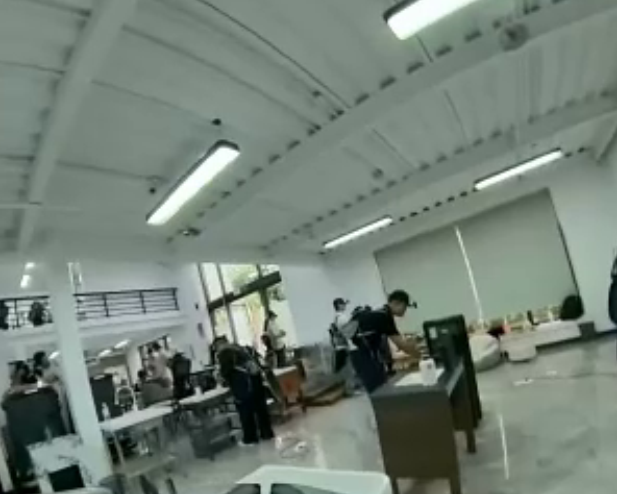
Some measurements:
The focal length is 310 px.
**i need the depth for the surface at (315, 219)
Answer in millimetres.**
I'd estimate 5046 millimetres.

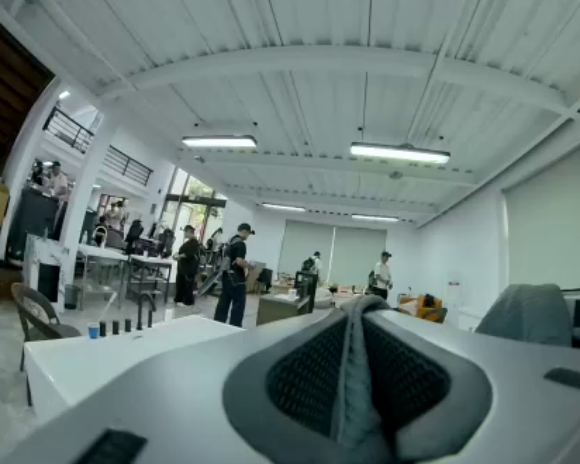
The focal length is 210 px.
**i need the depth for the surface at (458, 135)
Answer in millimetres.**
I'd estimate 1895 millimetres.

